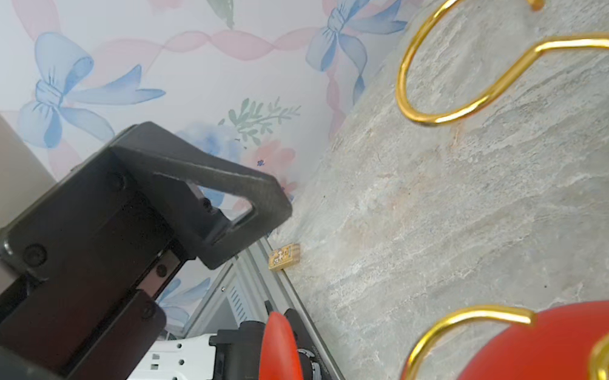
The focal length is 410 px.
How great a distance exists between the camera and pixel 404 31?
2.143 feet

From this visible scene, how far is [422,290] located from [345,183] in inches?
8.50

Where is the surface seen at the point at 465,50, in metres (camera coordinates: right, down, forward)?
(0.207, -0.162, 0.543)

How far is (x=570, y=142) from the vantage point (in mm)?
398

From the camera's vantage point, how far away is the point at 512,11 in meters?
0.51

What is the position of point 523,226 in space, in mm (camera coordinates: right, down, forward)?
(218, 36, 399)

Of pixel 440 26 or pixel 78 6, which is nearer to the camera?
pixel 78 6

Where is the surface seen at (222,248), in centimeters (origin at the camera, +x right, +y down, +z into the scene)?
(-3.5, 2.4, 17.2)

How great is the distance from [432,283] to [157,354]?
315 millimetres

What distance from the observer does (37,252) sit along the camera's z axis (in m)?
0.15

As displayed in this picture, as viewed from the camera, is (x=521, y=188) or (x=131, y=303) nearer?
(x=131, y=303)

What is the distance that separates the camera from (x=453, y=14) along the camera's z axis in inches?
22.94

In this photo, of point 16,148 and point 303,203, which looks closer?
point 16,148

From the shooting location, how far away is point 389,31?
699mm

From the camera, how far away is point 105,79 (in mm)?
557

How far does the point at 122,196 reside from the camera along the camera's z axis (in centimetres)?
17.3

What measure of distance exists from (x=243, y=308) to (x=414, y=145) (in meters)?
0.39

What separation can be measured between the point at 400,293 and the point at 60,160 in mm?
485

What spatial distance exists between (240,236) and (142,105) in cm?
49.0

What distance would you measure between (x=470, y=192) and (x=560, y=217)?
0.327 ft

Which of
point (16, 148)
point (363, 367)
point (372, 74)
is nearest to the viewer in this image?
point (16, 148)

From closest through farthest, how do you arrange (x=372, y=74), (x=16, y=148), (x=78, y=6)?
(x=16, y=148) → (x=78, y=6) → (x=372, y=74)

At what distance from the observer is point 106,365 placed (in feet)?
0.51
